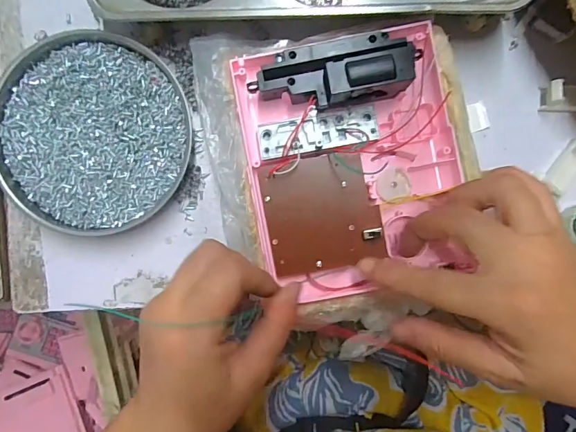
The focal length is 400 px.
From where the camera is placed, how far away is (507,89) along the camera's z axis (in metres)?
0.30

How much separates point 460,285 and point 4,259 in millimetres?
310

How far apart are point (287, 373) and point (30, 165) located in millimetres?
267

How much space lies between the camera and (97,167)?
28.2 centimetres

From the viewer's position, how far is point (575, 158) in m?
0.29

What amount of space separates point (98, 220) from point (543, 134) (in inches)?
12.97

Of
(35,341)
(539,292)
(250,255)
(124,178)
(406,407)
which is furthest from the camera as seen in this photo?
(35,341)

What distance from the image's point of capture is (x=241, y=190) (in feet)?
0.84

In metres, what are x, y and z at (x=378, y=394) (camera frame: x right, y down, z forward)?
(0.076, 0.151, 0.335)

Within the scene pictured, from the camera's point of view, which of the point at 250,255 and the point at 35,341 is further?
the point at 35,341

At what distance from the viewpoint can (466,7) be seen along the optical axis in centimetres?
24.9

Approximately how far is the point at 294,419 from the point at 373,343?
0.391 feet

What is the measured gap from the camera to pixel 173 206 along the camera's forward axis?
293 millimetres

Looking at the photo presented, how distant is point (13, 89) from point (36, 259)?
12.2cm

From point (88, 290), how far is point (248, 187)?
0.15 m

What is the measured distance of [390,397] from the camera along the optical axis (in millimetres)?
333

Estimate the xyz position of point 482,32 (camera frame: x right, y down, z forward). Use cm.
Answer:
(14.4, -13.5, 29.3)

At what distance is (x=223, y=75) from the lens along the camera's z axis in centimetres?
25.7

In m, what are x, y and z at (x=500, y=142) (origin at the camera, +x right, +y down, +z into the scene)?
(0.157, -0.054, 0.295)

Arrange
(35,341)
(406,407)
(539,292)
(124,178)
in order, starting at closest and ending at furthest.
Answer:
1. (539,292)
2. (124,178)
3. (406,407)
4. (35,341)

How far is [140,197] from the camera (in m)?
0.28

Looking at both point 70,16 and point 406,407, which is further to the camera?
point 406,407

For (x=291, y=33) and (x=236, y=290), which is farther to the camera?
(x=291, y=33)
